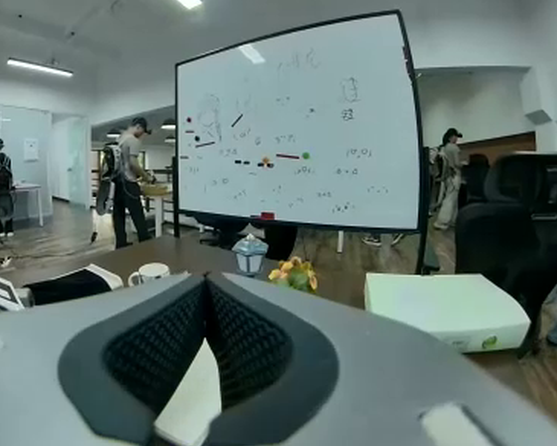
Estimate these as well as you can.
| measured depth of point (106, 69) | 127 in |
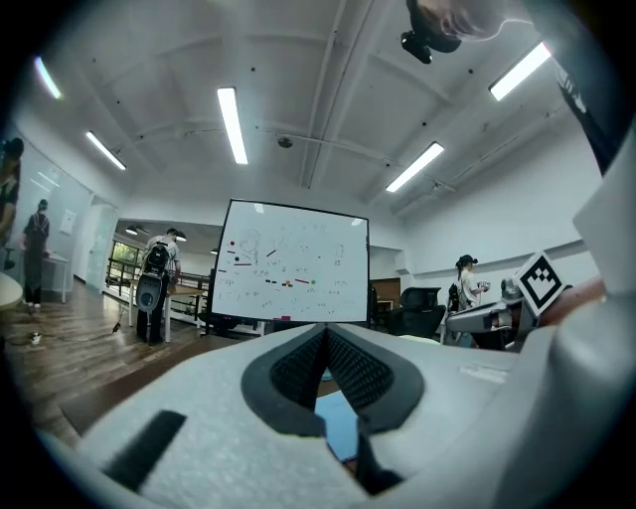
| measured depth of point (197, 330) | 82 in |
